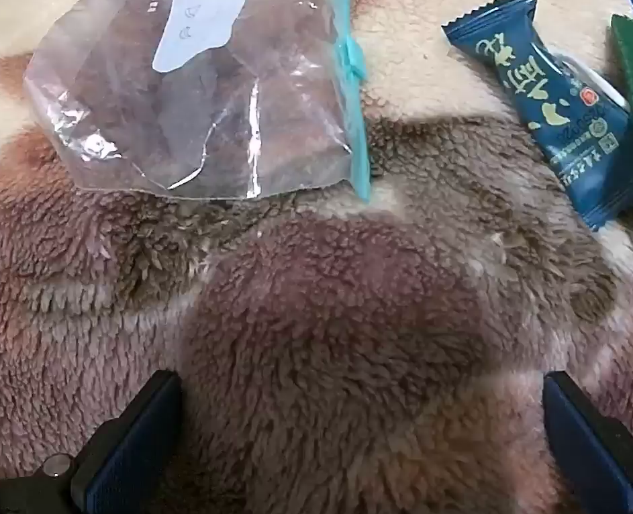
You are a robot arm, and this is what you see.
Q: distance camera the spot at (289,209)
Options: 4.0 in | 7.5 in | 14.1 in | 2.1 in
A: 4.0 in
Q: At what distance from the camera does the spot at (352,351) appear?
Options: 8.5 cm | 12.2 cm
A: 8.5 cm
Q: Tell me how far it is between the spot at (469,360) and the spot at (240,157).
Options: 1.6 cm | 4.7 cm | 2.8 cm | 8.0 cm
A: 8.0 cm
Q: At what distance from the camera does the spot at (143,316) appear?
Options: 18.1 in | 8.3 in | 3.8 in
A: 3.8 in
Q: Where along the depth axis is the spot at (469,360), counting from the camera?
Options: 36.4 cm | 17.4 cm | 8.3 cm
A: 8.3 cm
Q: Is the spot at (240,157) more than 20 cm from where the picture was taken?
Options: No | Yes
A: No
